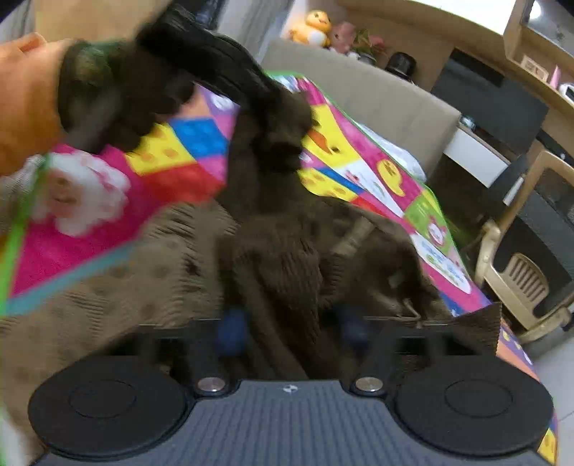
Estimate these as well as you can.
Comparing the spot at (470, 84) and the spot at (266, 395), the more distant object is the spot at (470, 84).
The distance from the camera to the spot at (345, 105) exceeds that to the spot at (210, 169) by 86.2 centimetres.
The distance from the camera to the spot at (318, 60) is 129.7 centimetres.
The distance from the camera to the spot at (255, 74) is 17.4 centimetres.
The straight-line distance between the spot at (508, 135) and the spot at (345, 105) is 94.1 centimetres.
